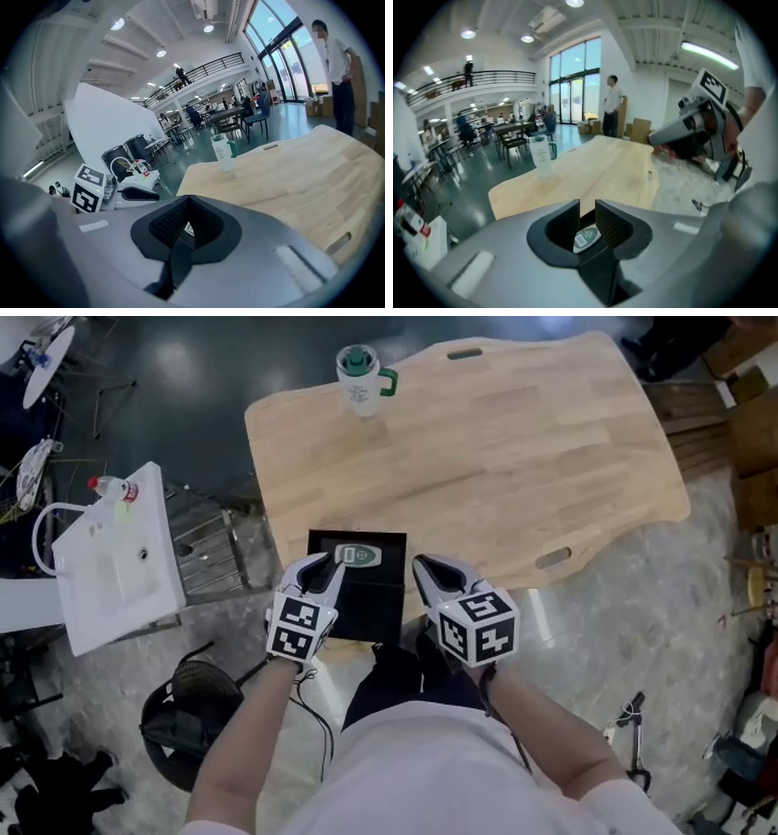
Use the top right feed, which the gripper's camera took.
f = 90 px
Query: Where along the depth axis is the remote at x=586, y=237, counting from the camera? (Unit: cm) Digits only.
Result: 21.4
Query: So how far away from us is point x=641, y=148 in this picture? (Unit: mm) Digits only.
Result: 907
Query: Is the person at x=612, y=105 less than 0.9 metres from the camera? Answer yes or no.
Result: no
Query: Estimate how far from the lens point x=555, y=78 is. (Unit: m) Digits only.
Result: 3.914
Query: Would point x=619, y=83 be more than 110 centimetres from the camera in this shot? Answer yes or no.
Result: yes
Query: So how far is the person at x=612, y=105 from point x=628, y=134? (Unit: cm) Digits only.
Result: 164.4
